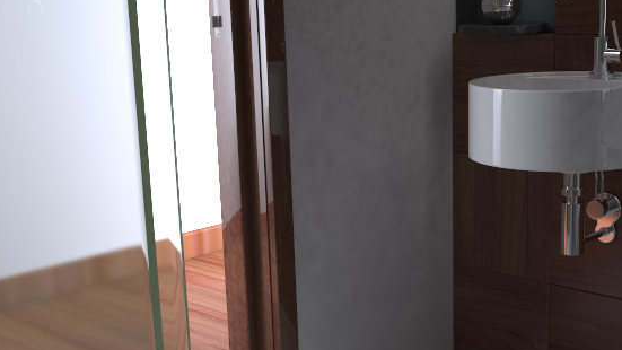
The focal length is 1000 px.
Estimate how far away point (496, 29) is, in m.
2.532
